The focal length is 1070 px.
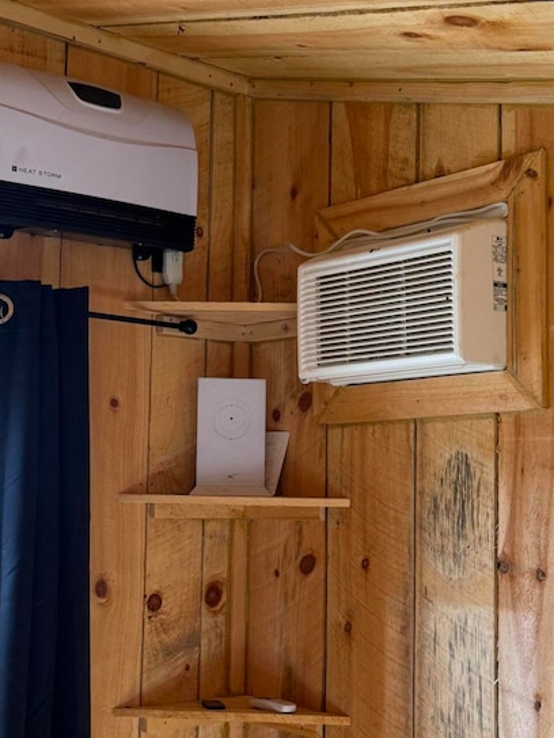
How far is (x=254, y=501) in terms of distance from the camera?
2.08 m

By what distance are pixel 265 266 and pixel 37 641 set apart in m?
0.97

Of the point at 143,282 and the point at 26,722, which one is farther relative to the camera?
the point at 143,282

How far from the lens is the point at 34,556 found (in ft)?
6.23

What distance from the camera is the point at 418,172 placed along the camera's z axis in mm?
2190

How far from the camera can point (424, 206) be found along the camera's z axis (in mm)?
2155

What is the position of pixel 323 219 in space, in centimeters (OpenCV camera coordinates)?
(10, -32, 233)

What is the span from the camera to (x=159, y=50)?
2.28 meters

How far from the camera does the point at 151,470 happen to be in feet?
7.30

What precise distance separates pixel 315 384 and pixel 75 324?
0.55 metres

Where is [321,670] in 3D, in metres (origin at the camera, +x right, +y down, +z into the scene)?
(0.09, 0.64, 2.24)

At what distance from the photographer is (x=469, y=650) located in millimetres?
2010

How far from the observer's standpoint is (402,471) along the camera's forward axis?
216 cm

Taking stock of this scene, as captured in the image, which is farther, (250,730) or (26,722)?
(250,730)

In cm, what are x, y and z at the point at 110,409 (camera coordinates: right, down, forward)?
(-34, 8, 217)

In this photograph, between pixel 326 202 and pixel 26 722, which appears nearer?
pixel 26 722

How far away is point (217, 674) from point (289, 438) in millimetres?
532

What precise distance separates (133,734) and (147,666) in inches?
5.4

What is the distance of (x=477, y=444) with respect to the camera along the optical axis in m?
2.04

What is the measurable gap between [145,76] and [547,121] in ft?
2.76

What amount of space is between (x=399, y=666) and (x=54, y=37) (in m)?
1.43
